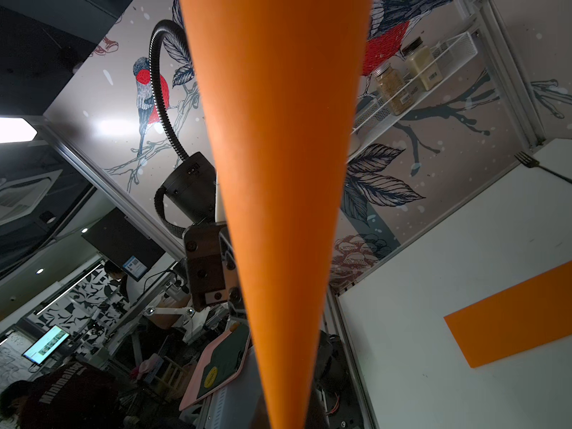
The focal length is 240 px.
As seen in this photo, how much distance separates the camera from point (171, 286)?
3.154ft

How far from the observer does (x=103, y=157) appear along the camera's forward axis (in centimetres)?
69.9

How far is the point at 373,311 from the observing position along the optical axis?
641 mm

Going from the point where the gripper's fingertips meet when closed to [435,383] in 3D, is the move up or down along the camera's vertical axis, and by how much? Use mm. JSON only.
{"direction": "down", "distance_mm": 232}

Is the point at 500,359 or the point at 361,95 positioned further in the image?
the point at 361,95

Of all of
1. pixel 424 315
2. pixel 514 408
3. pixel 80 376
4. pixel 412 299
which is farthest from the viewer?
pixel 80 376

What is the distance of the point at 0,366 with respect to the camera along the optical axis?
8.546 feet

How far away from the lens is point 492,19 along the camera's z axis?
582 mm

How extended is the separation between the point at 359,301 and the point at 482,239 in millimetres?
336

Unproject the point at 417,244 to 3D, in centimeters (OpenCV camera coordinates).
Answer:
(38.0, 8.0, 69.8)

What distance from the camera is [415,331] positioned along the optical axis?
52.8 cm

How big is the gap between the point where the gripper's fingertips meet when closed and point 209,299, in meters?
0.11

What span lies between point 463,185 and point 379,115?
0.37m

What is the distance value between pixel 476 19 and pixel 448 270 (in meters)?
0.57

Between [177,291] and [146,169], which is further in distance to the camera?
[177,291]

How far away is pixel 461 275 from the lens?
1.790 ft

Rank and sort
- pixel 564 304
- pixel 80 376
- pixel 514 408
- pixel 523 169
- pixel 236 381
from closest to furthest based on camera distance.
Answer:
1. pixel 514 408
2. pixel 564 304
3. pixel 523 169
4. pixel 236 381
5. pixel 80 376

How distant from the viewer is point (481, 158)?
722 millimetres

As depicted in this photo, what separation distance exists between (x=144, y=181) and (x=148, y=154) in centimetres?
7.9

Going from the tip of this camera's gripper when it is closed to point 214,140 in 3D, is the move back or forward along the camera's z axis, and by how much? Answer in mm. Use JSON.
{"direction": "back", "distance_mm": 44}

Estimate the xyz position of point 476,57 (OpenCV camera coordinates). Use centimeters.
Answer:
(50.6, -39.1, 63.9)

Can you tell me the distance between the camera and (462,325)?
0.47m

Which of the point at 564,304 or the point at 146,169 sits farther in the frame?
the point at 146,169

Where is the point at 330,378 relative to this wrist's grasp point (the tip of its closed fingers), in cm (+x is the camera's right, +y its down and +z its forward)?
(9.0, 26.1, 39.9)

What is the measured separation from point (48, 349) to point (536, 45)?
421.5 cm

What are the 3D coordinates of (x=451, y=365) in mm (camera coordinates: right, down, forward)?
(298, 253, 437)

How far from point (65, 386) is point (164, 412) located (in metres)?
1.29
